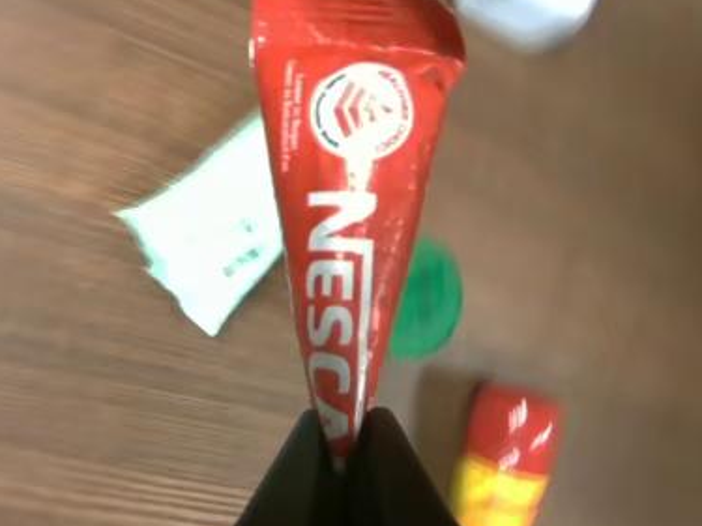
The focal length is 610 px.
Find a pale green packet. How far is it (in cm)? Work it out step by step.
Location: (204, 225)
Opposite edges: (189, 173), (261, 274)
Size in the image = sqrt((261 - 189)^2 + (274 - 173)^2) = 124 px
Physical size ≈ 6.8 cm
Distance from the camera = focal length * physical size / size in the image = 610 * 6.8 / 124 = 33.5 cm
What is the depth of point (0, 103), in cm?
31.0
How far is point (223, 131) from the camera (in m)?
0.365
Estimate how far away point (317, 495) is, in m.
0.068
